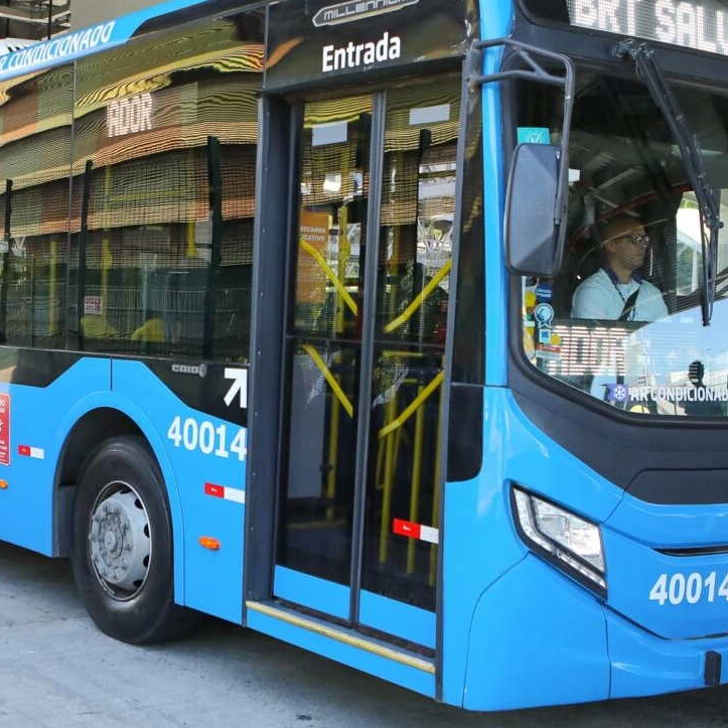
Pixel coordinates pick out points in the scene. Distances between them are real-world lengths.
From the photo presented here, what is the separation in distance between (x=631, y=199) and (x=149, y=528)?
293cm

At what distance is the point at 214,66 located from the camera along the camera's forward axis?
572 cm

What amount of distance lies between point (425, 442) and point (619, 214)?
41.8 inches

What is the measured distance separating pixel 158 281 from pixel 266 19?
1.37 metres

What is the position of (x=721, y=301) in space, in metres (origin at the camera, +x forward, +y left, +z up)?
(4.52, -1.28, 0.22)

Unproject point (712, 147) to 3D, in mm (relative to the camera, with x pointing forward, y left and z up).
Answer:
(4559, -1253, 779)

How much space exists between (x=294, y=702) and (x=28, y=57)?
3.93 m

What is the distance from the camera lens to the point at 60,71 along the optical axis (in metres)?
6.87

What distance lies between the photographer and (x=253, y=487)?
17.6 ft

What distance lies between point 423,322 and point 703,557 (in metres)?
1.30

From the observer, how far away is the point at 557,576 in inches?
166

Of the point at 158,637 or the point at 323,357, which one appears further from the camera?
the point at 158,637

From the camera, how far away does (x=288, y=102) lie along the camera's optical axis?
5387 millimetres

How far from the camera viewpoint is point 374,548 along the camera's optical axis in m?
4.83

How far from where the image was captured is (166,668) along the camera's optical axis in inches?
235

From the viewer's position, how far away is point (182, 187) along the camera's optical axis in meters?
5.91

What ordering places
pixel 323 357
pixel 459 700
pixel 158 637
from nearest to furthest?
pixel 459 700 → pixel 323 357 → pixel 158 637

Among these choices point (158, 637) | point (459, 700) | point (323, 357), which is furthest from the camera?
point (158, 637)

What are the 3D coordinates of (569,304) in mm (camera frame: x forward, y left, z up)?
(4297, -694, 201)

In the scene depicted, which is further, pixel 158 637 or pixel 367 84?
pixel 158 637

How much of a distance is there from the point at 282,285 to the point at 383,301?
2.23ft

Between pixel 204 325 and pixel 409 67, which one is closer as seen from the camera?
pixel 409 67

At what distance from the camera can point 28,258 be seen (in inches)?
281
